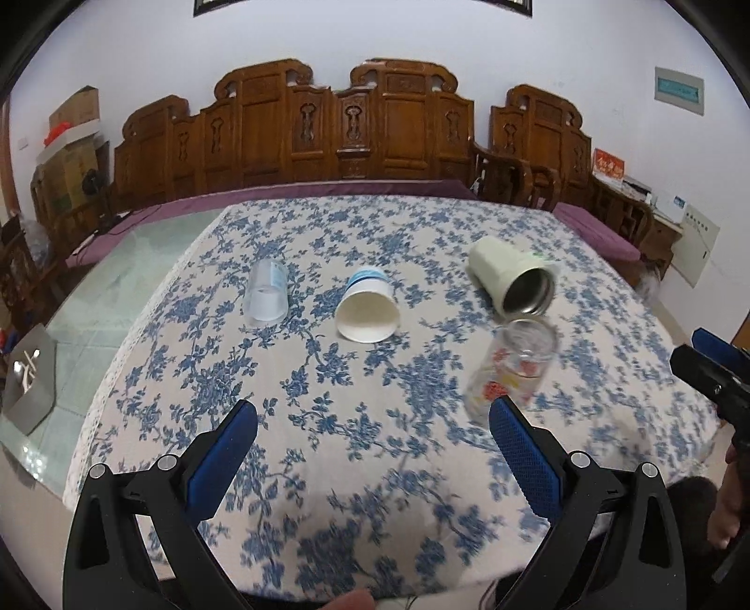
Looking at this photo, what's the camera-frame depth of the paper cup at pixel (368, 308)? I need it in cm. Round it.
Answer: 31 cm
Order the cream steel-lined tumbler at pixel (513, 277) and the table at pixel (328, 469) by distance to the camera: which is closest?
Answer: The table
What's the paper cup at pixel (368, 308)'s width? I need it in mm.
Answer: 68 mm
